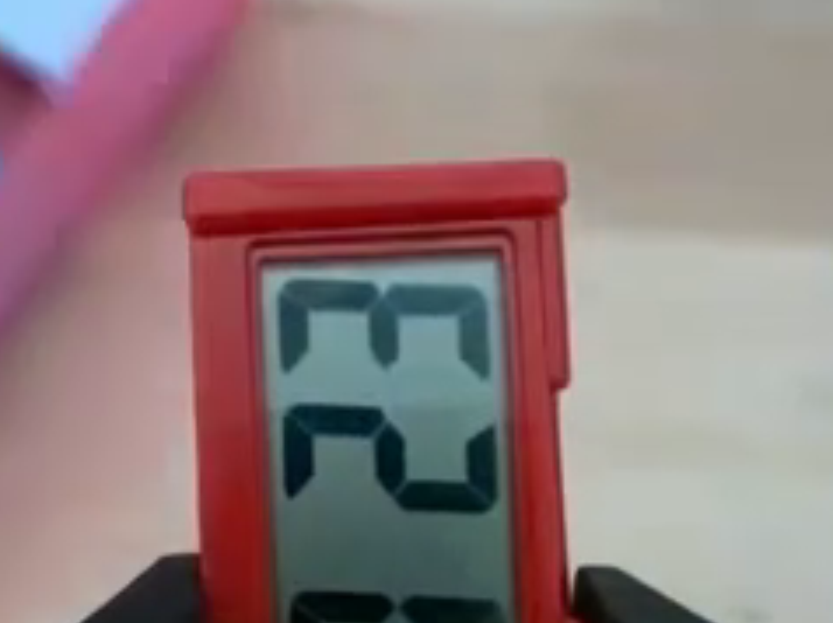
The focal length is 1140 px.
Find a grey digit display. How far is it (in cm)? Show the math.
Location: (383, 330)
Endpoints: (273, 525), (507, 513)
Size in pixels = √((507 − 273)² + (525 − 513)²) = 234 px
Actual size ≈ 2.0 cm
Depth = focal length × actual size ÷ size in pixels = 1140 × 2.0 ÷ 234 = 9.7 cm
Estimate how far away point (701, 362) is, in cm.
21.2
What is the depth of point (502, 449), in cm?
9.8
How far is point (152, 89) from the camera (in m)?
0.221
